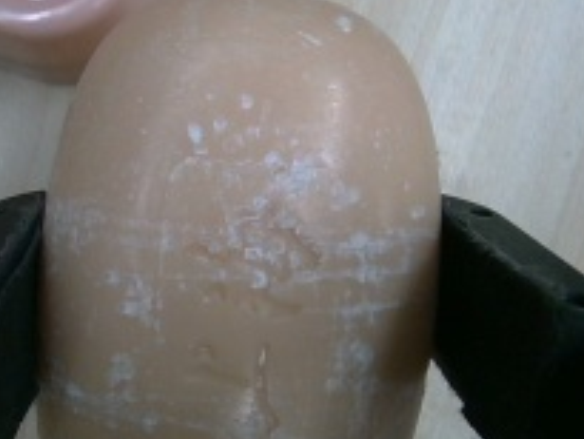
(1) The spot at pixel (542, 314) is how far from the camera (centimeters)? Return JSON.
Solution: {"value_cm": 7.5}
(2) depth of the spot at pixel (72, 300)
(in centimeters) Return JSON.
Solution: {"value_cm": 7.4}
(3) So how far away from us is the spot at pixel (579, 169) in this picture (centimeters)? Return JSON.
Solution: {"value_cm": 16.1}
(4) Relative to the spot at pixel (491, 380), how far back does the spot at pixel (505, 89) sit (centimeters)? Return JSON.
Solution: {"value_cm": 7.4}
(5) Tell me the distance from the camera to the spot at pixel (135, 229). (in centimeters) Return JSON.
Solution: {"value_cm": 7.2}
